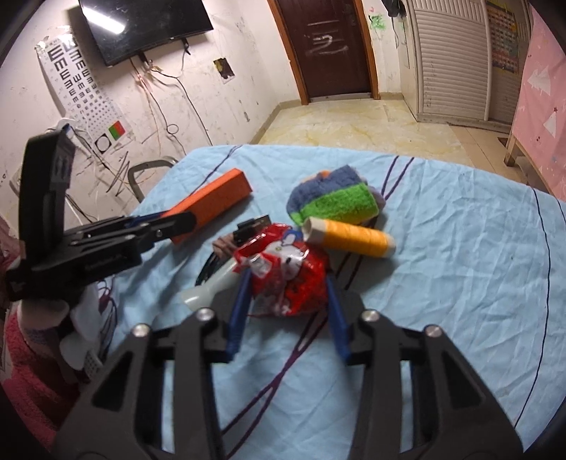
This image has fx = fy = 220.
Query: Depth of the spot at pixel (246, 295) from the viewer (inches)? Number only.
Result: 4
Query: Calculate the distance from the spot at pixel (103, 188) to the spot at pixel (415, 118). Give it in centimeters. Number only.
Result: 225
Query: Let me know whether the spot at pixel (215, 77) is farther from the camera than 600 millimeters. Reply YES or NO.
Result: YES
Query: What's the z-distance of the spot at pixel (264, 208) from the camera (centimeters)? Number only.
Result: 19
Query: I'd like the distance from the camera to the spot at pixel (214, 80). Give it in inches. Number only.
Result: 51
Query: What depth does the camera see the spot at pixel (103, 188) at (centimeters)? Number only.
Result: 67
